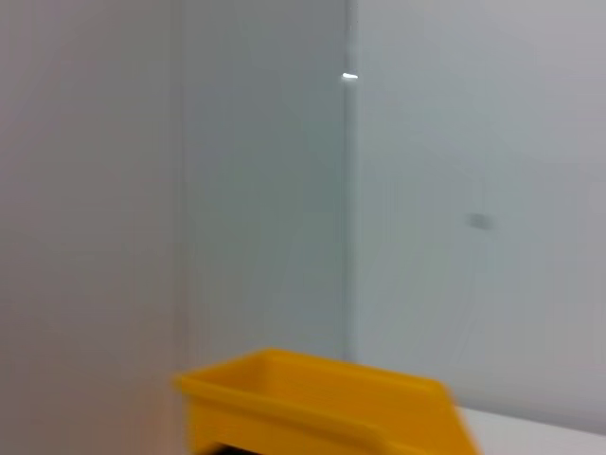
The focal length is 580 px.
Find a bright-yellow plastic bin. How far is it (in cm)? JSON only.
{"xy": [272, 402], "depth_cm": 42.0}
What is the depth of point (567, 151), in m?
0.792
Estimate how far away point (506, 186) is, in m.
0.828
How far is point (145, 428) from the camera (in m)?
0.553
